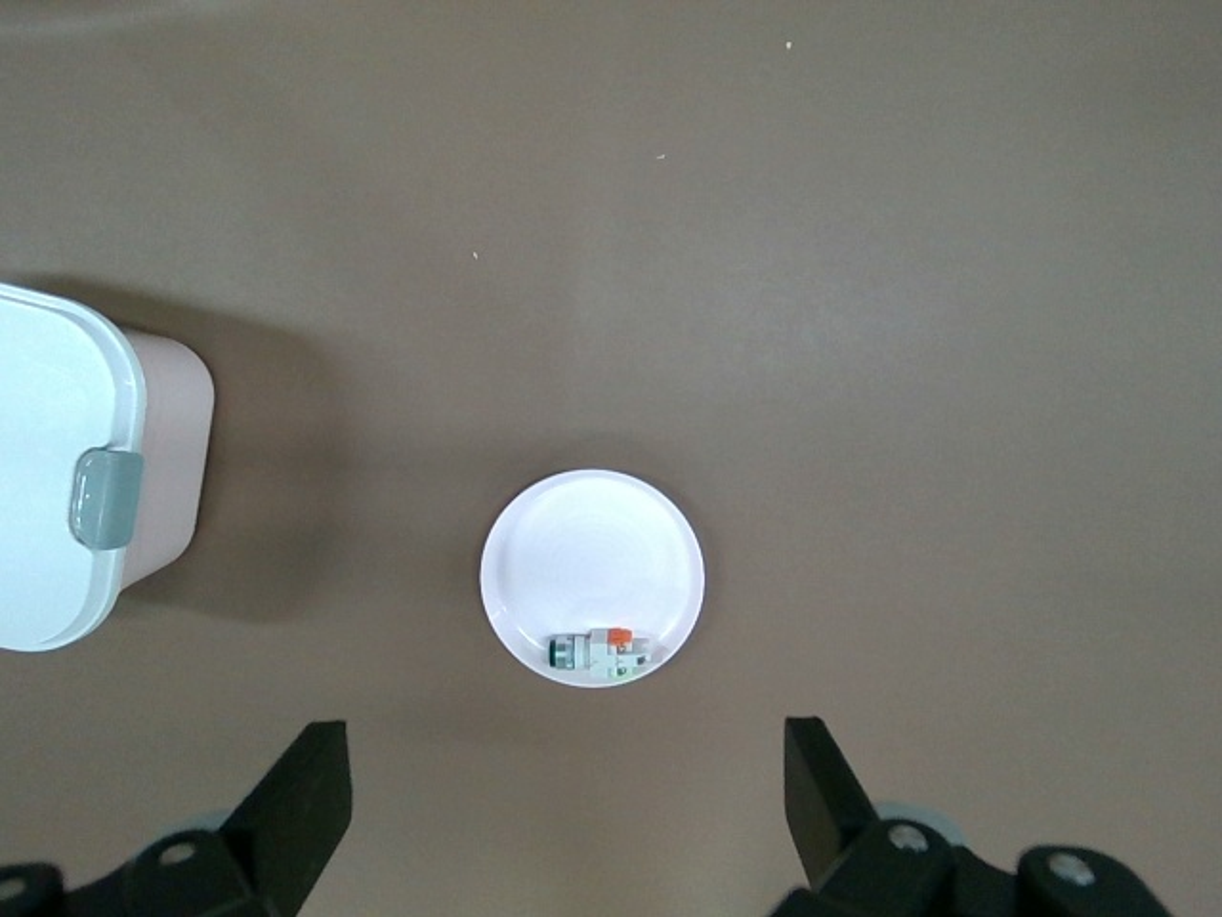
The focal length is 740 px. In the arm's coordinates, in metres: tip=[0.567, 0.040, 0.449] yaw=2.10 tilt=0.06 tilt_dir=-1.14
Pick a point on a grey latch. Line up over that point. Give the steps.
Grey latch: at (107, 476)
Spot straight below the gripper: (630, 475)
Error right in the picture ≈ -0.330 m
Error up in the picture ≈ 0.019 m
Picture right, in the arm's axes = (cos(yaw), sin(yaw)) = (cos(2.10), sin(2.10)) = (-0.505, 0.863)
Picture up, in the arm's axes = (-sin(yaw), cos(yaw)) = (-0.863, -0.505)
Move = error right × picture right + error up × picture up = -0.330 × (-0.505, 0.863) + 0.019 × (-0.863, -0.505) = (0.150, -0.294) m
New position = tip + move = (0.567, 0.040) + (0.150, -0.294) = (0.717, -0.254) m
Length of the move = √(0.150² + (-0.294)²) = 0.330 m
Lined up already (within 0.02 m)? 0.330 ≥ 0.02, so no
